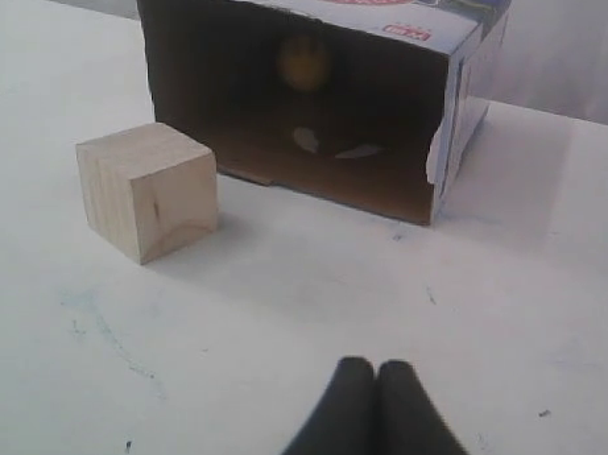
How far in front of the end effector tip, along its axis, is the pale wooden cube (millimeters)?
275

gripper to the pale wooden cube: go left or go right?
left

